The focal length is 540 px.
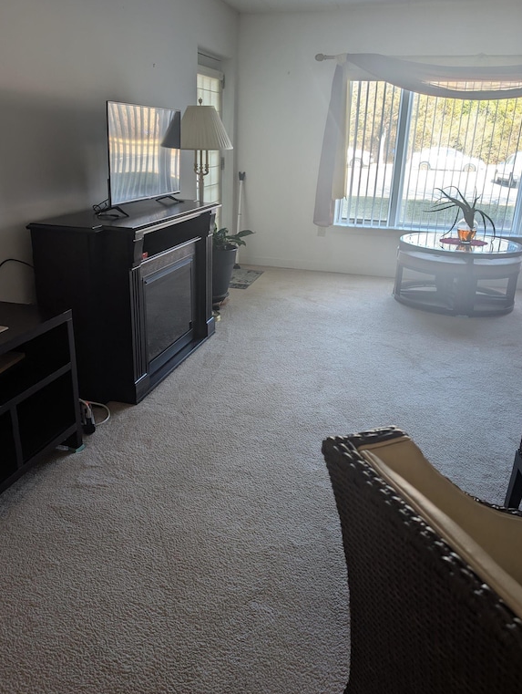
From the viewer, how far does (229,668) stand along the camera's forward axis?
55.7 inches

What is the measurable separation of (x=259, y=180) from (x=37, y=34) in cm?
317

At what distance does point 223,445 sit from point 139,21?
106 inches

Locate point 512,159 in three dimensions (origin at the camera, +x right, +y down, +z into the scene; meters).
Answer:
(2.27, -1.70, 4.83)

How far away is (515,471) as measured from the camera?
6.32 feet

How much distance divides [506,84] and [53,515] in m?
4.82

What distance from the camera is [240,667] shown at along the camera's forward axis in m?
1.42

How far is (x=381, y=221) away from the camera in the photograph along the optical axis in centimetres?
531

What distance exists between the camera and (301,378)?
3077 mm

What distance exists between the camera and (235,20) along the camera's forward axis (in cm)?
490

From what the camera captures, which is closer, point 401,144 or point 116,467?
point 116,467

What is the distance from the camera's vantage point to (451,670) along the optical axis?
754 millimetres

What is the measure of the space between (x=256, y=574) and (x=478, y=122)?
4.56m

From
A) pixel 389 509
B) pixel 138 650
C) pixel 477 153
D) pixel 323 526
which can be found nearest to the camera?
pixel 389 509

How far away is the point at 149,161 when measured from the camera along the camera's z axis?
2.99 metres

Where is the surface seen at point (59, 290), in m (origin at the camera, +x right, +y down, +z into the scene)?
(-0.96, -0.27, 2.54)

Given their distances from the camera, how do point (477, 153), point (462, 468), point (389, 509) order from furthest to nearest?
point (477, 153), point (462, 468), point (389, 509)

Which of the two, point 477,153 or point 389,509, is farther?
point 477,153

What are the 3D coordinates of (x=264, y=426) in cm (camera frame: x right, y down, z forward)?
(2, 37, 256)

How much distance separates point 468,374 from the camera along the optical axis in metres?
3.21

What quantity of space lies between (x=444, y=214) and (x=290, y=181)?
1531mm

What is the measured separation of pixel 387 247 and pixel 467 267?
1.33 meters

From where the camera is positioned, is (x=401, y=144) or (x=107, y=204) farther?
(x=401, y=144)
